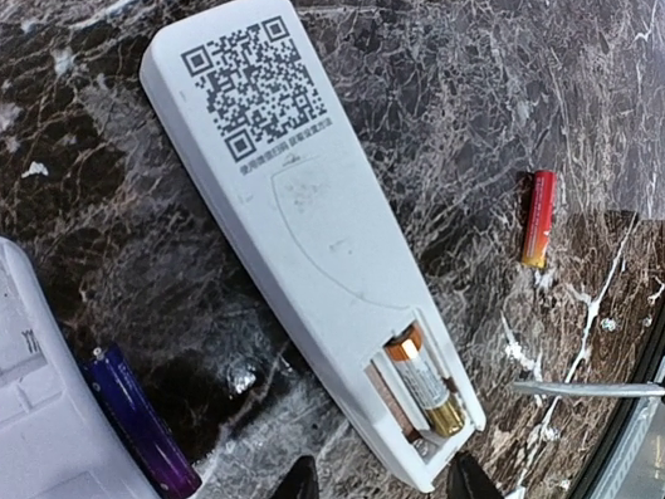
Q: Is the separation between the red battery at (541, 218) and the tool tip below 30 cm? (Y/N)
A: Y
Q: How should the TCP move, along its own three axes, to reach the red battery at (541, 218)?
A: 68 mm right, 26 mm up, 103 mm forward
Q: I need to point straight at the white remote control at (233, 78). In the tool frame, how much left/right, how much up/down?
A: 31 mm left, 85 mm up
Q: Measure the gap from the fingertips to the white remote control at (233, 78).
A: 94 mm
